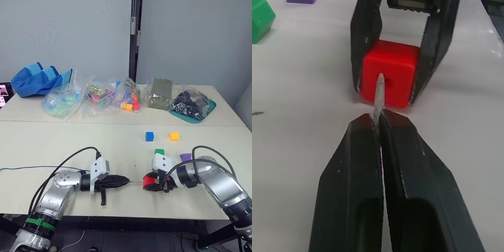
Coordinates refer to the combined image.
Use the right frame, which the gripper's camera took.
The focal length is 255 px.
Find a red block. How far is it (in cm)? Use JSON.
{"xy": [389, 71], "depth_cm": 14.3}
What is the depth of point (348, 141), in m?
0.08
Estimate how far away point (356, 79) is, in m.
0.15
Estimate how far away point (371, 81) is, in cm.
15.0
